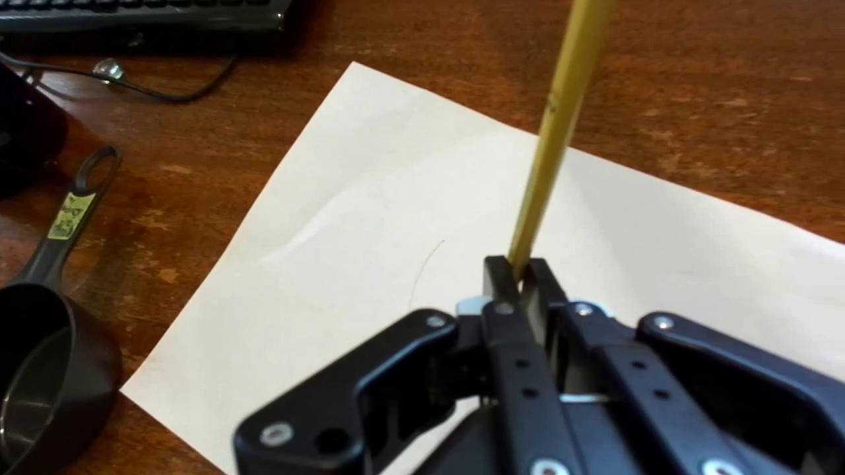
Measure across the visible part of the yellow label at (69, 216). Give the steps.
Real size ≈ 2.4 cm
Opposite edges: (57, 240), (80, 197)
Size in pixels = √((80 - 57)² + (240 - 197)²) = 49 px
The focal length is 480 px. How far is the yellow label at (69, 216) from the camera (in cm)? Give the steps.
Distance from the camera = focal length × real size / size in pixels = 480 × 2.4 / 49 = 23.5 cm
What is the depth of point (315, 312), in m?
0.244
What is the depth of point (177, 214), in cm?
28.2
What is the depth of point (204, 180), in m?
0.288
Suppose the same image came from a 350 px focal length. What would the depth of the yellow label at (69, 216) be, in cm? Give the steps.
Distance from the camera = focal length × real size / size in pixels = 350 × 2.4 / 49 = 17.1 cm
